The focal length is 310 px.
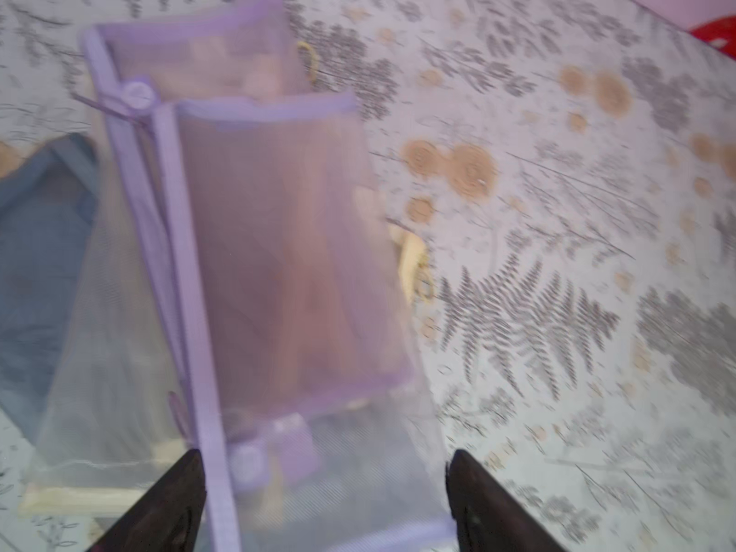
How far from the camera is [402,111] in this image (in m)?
0.242

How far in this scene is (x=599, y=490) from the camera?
0.238 m

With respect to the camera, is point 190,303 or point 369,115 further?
point 369,115

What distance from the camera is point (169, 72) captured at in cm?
19.3

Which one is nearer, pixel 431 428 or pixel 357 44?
pixel 431 428

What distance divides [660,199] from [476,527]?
0.339 m

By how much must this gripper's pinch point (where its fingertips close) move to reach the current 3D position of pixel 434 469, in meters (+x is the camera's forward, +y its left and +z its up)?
(0.111, -0.053, -0.065)

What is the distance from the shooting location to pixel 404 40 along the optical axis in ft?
0.830

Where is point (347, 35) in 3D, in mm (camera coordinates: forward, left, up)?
(239, 17, 170)

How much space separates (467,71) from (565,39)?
0.359 ft

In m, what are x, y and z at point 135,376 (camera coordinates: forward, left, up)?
(0.159, 0.133, -0.054)

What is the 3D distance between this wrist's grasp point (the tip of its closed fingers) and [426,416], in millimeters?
130

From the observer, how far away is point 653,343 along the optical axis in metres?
0.275

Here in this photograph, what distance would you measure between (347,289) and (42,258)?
0.590 feet

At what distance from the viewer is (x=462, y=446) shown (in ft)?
0.697

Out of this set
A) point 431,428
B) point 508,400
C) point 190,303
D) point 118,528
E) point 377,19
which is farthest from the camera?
point 377,19

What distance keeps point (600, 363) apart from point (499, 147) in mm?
174

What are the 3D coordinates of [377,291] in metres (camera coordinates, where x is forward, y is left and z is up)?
(0.212, -0.005, -0.011)

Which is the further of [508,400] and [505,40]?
[505,40]

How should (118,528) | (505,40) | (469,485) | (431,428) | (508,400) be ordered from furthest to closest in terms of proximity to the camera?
(505,40) > (508,400) > (431,428) > (469,485) > (118,528)

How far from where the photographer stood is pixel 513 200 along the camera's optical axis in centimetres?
25.8

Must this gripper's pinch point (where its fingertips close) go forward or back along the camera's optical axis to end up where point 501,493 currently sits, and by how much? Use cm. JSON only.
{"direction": "back", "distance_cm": 1.8}

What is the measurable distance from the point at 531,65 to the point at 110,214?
341 mm

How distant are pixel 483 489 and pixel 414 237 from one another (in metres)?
0.167

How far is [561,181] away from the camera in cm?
27.5

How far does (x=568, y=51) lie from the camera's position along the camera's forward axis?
30.2cm

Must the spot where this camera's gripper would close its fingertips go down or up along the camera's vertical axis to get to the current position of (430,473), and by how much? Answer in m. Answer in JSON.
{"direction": "down", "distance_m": 0.066}
